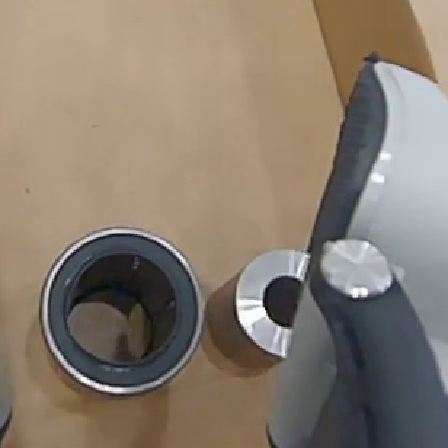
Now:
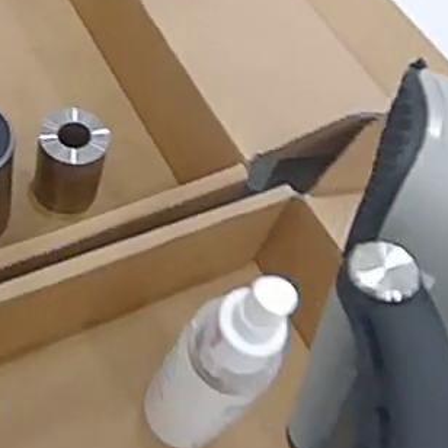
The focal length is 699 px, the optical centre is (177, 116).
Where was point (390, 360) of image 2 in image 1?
on the gripper
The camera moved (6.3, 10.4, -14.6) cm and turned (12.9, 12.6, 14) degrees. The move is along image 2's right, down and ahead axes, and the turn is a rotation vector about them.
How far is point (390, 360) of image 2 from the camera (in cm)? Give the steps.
In image 1: it moves with the camera, so can't triangulate
Depth by eye ≈ 7.9 cm
